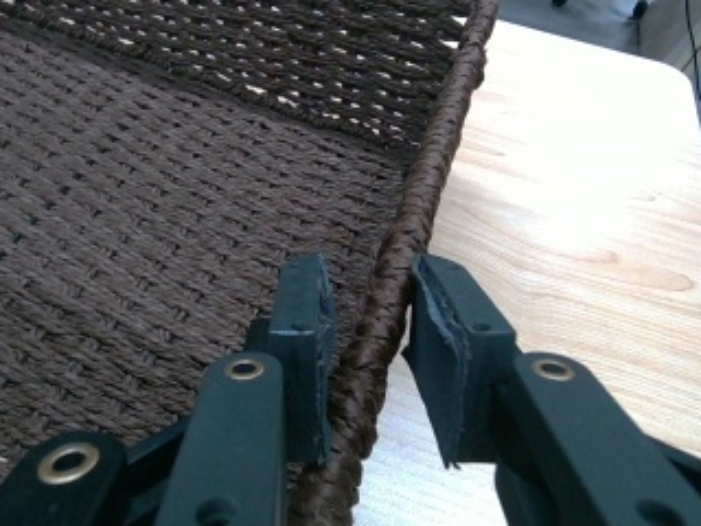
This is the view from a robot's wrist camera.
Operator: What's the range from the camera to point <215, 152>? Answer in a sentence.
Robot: The camera is separated from point <215, 152> by 0.27 metres.
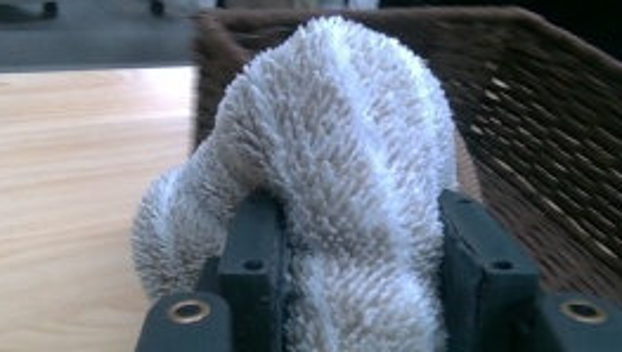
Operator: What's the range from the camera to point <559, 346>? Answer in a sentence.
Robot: The camera is separated from point <559, 346> by 0.06 metres.
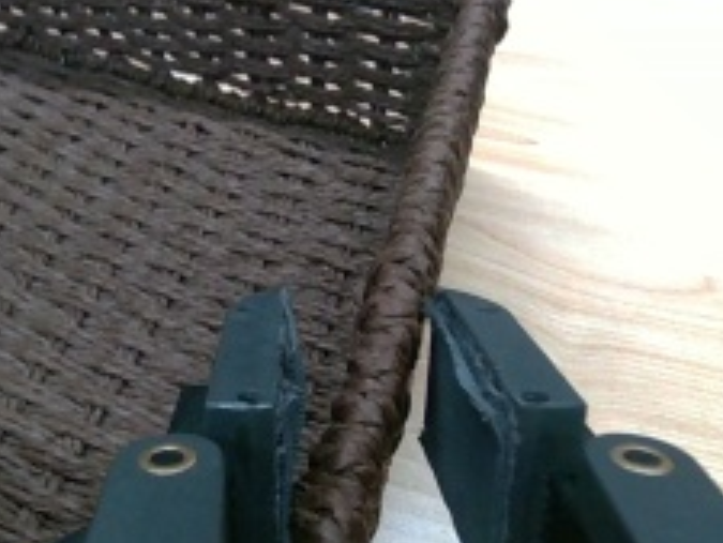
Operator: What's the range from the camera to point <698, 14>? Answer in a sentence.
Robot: The camera is separated from point <698, 14> by 0.40 metres.
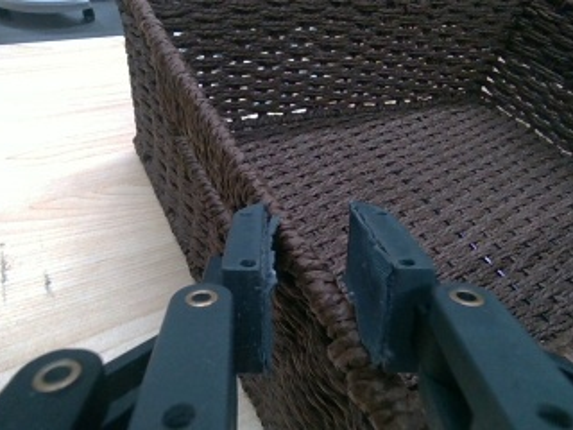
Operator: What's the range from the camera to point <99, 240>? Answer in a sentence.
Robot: The camera is separated from point <99, 240> by 0.23 metres.
